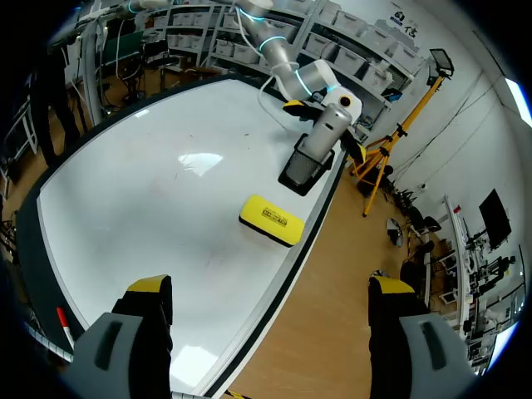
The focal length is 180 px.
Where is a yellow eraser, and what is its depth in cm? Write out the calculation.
Pixel: (261, 215)
Edge pixels: (243, 205), (300, 236)
Span in the image = √((300 − 243)² + (236 − 205)²) = 65 px
Physical span ≈ 11.0 cm
Distance = focal length × physical span / span in the image = 180 × 11.0 / 65 = 30.5 cm
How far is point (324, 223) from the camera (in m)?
1.403
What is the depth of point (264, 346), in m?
0.776
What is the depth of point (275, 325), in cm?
86.9
